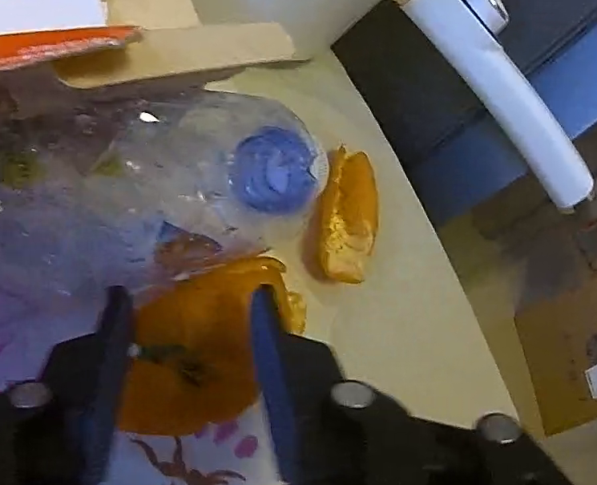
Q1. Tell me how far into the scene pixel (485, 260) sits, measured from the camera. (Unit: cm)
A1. Close to 91.8 centimeters.

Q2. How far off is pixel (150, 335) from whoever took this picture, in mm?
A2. Depth: 122 millimeters.

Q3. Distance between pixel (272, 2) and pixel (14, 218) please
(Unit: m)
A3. Around 0.157 meters.

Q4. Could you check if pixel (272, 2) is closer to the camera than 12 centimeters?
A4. No.

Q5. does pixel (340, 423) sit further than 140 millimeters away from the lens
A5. No.

